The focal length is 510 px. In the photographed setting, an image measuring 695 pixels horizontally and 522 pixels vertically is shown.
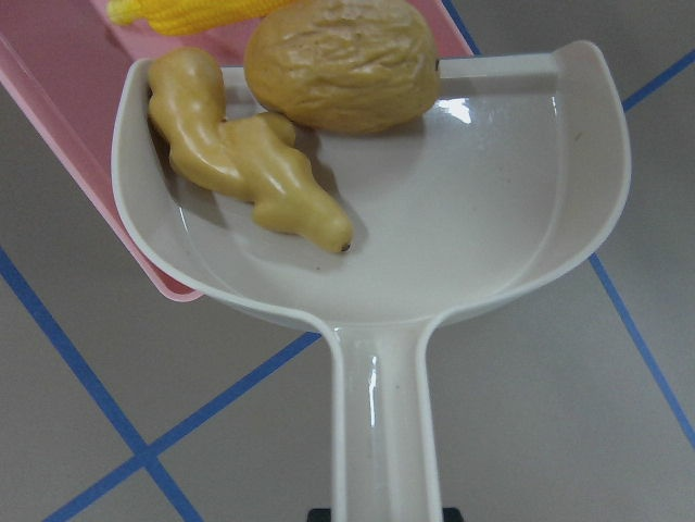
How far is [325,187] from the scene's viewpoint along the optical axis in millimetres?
224

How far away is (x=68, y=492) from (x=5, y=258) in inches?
6.40

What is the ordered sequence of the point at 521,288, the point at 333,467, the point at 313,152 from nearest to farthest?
the point at 333,467, the point at 521,288, the point at 313,152

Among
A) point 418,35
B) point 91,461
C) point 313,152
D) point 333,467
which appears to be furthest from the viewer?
point 91,461

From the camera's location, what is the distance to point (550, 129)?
0.757 ft

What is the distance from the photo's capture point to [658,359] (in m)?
0.481

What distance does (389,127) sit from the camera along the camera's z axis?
0.230 meters

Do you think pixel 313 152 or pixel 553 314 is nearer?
pixel 313 152

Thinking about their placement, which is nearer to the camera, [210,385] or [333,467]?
[333,467]

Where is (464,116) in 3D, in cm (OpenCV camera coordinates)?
(5.4, -6.8, 23.3)

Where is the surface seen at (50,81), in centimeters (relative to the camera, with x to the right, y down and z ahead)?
(-20.2, -12.4, 34.2)

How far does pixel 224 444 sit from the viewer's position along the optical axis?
0.367 m

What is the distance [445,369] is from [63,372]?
28.5cm

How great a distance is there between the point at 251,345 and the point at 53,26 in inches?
10.24

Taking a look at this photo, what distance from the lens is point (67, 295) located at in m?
0.345

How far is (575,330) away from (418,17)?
1.148ft

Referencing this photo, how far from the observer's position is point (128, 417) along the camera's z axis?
0.351 m

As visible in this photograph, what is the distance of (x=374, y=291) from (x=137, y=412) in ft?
0.767

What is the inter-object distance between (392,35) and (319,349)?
0.252 meters

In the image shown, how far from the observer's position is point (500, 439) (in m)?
0.431

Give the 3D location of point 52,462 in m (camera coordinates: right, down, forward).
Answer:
(-0.198, 0.133, 0.337)

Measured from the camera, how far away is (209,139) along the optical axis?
8.17 inches

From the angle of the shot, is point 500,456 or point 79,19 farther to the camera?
point 500,456
